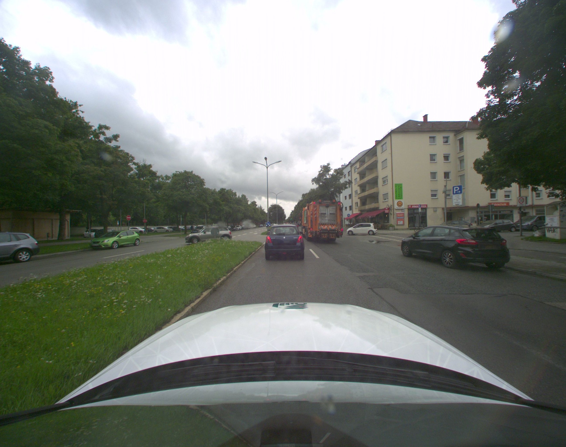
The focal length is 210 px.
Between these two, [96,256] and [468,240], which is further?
[96,256]

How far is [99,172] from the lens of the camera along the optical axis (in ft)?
60.1

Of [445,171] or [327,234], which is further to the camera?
[445,171]

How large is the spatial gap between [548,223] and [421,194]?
68.8 feet

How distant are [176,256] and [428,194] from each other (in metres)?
35.5

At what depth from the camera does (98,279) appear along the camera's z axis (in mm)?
5231

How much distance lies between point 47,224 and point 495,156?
43.6 meters

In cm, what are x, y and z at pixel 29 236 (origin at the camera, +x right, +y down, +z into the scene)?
(-1415, 77, 1163)

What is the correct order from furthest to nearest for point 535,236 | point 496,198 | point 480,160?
1. point 496,198
2. point 480,160
3. point 535,236

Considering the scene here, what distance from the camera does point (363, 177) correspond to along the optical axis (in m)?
46.5

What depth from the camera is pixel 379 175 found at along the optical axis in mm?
36908

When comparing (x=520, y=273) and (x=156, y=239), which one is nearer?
(x=520, y=273)

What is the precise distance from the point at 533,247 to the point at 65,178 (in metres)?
27.3

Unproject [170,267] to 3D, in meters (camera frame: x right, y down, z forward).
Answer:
(-3.46, 1.32, 6.31)

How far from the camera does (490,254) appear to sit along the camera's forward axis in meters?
6.54

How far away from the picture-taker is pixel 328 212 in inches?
615

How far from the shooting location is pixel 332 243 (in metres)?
16.0

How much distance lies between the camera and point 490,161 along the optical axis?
1626 cm

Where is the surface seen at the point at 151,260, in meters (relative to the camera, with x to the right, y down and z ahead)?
(-4.50, 1.26, 7.04)

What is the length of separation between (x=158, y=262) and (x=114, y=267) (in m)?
1.24

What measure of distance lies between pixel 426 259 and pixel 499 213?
3325 centimetres

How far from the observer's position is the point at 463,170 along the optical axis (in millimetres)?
31535

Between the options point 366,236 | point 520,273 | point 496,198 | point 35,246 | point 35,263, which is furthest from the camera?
point 496,198
